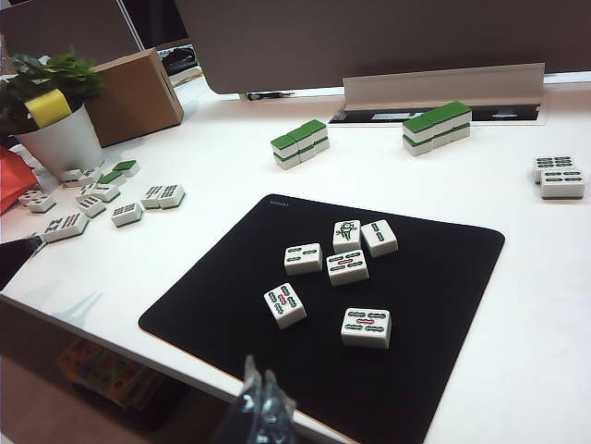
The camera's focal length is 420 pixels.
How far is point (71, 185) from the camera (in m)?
0.938
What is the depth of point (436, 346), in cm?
38.9
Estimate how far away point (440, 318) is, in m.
0.411
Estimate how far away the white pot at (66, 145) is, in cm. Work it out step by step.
Real span ≈ 10.4 cm
Edge pixels: (51, 125), (71, 169)
Span in the image = sqrt((71 - 51)^2 + (169 - 125)^2) = 48 px
Depth = focal length * real span / span in the image = 420 * 10.4 / 48 = 91.0 cm
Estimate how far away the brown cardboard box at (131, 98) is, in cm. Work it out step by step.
Real span ≈ 18.7 cm
Edge pixels: (118, 59), (143, 135)
Span in the image = sqrt((143 - 118)^2 + (135 - 59)^2) = 80 px
Depth = focal length * real span / span in the image = 420 * 18.7 / 80 = 98.2 cm
